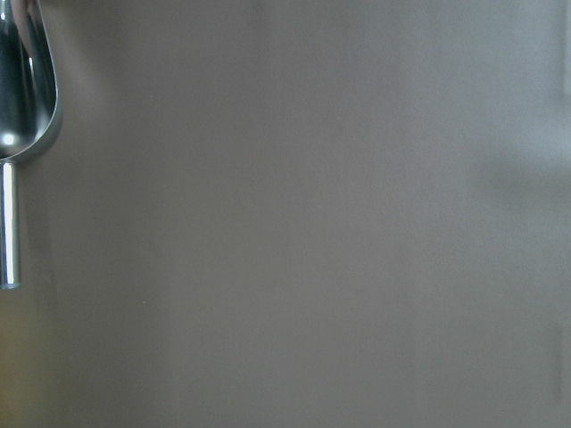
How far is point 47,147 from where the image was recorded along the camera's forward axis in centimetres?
33.4

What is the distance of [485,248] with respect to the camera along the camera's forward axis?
0.372 meters

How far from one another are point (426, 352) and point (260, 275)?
166 millimetres

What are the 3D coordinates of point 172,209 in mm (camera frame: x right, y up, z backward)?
(-99, 3, -358)

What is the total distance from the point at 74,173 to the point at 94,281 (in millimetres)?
95

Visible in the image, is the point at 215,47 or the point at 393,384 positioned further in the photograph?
the point at 393,384

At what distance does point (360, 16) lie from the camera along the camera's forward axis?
354mm

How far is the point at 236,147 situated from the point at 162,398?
232 millimetres

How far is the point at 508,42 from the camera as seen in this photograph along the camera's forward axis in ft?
1.183

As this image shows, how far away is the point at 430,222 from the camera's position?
0.368 m

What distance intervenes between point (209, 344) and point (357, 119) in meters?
0.237

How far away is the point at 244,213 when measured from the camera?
361mm

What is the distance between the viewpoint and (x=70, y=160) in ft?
1.153

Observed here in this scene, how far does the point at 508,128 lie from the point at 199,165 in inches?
10.79

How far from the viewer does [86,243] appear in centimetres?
35.6

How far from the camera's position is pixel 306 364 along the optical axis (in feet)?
1.219

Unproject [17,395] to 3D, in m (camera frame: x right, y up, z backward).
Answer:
(-0.237, -0.161, -0.361)

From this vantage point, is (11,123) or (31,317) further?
(31,317)

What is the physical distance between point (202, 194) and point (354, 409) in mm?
238

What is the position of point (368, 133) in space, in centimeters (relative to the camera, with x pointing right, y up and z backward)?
(7.2, 7.0, -36.1)
